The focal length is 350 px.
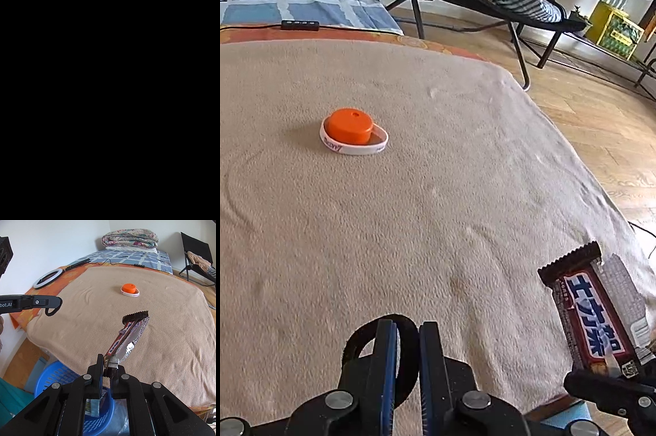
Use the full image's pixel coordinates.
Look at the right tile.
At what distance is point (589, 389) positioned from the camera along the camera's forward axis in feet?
0.52

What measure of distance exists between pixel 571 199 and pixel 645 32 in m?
2.26

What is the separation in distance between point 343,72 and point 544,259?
0.35m

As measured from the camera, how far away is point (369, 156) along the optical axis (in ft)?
1.14

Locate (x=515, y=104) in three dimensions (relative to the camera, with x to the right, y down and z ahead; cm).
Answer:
(13.3, -19.1, 56.3)

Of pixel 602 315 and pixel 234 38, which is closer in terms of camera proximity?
pixel 602 315

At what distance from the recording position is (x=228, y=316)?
203 mm

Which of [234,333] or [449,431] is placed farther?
[234,333]

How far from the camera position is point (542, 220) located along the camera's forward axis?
387 mm

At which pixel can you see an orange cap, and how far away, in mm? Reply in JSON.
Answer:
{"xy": [350, 124], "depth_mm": 338}

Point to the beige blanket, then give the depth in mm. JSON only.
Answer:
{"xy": [268, 248], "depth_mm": 246}

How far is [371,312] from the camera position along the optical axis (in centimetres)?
24.9

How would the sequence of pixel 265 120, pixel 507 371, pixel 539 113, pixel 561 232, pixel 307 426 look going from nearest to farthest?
1. pixel 307 426
2. pixel 507 371
3. pixel 265 120
4. pixel 561 232
5. pixel 539 113

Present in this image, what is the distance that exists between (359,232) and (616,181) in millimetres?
1222

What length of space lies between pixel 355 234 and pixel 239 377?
147 mm

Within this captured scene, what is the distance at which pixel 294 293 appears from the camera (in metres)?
0.23

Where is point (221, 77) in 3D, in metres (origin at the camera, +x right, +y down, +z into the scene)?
(-0.262, -0.181, 0.352)

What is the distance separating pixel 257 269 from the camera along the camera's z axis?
0.23 m

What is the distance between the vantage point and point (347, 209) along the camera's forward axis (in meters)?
0.30
